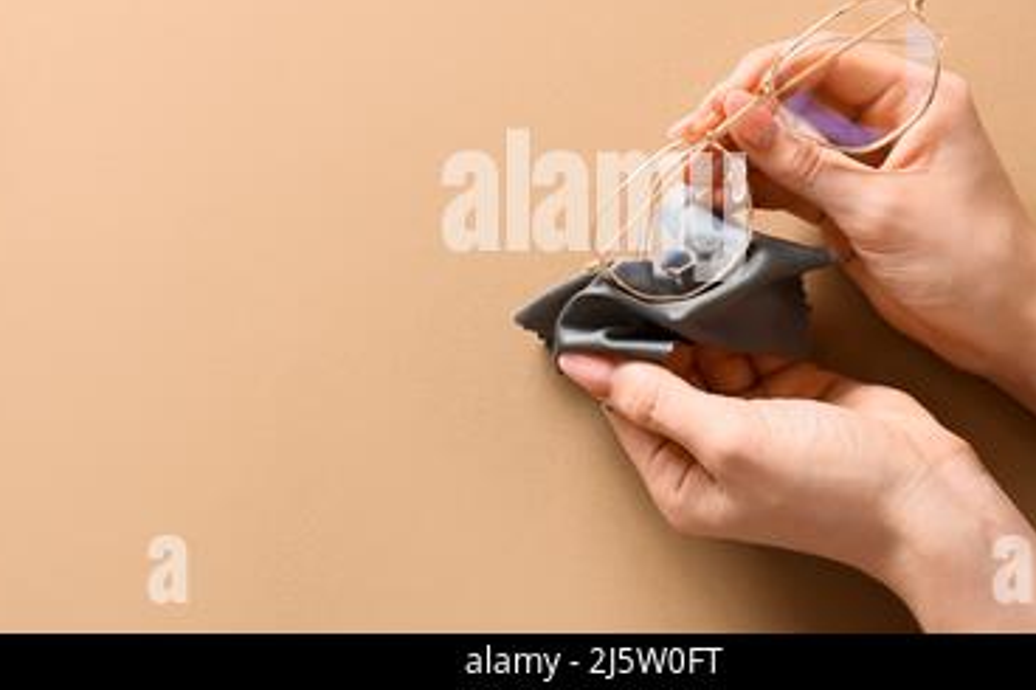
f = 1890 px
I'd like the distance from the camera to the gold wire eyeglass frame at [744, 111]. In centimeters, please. 62.1
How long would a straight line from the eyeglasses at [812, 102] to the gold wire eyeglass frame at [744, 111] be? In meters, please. 0.032
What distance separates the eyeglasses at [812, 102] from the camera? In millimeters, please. 640
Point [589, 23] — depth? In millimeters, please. 671
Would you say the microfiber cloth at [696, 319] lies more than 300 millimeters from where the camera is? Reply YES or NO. YES
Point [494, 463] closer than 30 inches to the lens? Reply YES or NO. YES
